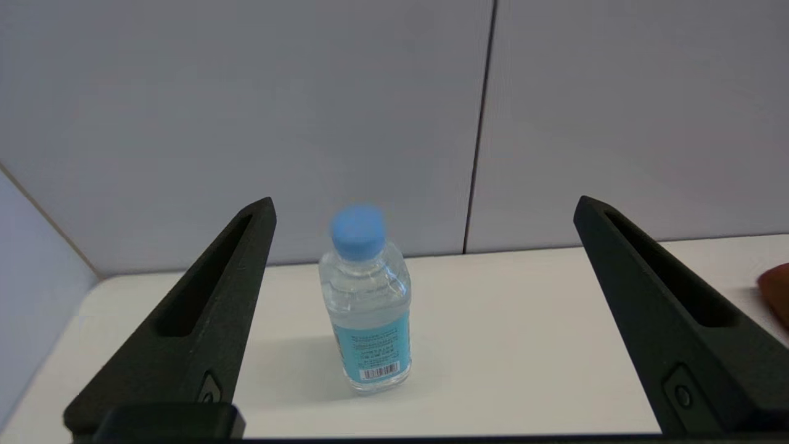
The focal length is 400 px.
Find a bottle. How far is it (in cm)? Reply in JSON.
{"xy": [365, 279], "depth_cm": 24.1}
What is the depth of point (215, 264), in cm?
9.2
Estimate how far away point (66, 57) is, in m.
0.278
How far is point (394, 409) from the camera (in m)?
0.328
